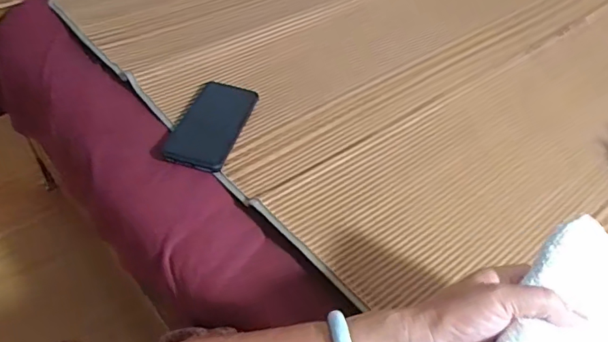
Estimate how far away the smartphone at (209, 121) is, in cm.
67.1
